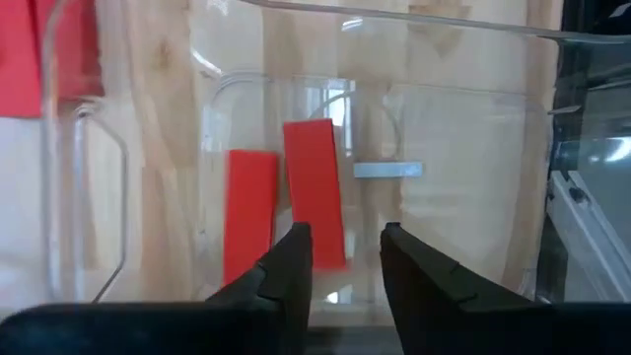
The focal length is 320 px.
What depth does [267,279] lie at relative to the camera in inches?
2.62

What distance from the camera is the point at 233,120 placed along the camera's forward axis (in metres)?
0.202

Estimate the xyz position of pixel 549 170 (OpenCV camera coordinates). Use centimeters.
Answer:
(15.5, -0.7, 21.1)

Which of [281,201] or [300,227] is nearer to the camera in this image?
[300,227]

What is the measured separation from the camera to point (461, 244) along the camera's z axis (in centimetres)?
21.7

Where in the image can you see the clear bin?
(463, 117)

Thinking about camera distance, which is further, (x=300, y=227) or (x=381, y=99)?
(x=381, y=99)

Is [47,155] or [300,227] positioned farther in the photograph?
[47,155]

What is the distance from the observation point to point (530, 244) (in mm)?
218

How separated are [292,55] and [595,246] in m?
0.210

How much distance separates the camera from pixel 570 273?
208 mm

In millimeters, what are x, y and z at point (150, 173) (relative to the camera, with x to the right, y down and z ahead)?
(-109, -5, 206)

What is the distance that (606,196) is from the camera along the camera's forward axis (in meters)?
0.207

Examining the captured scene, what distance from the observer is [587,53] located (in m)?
0.202

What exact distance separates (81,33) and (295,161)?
0.470ft

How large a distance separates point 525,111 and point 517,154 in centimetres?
2.8

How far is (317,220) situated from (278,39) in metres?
0.114

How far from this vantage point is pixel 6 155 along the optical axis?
0.202 meters
